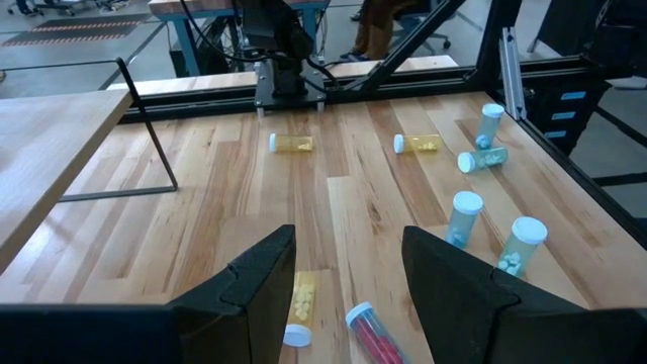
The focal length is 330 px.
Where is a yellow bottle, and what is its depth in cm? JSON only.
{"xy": [284, 143], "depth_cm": 48.9}
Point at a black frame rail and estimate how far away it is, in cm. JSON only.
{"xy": [143, 191], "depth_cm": 43.8}
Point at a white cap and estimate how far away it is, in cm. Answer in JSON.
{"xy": [529, 228], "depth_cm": 28.3}
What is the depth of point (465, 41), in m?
2.75
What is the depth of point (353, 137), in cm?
50.8
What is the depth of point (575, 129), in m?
0.65
